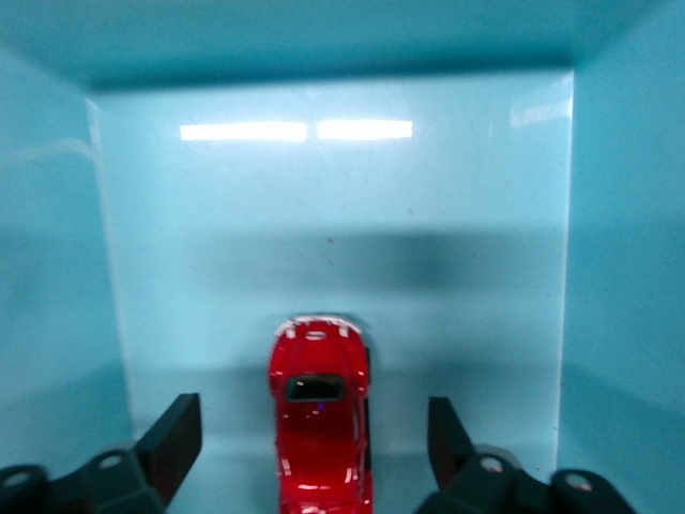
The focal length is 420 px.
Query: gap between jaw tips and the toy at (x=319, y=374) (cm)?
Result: 1.4 cm.
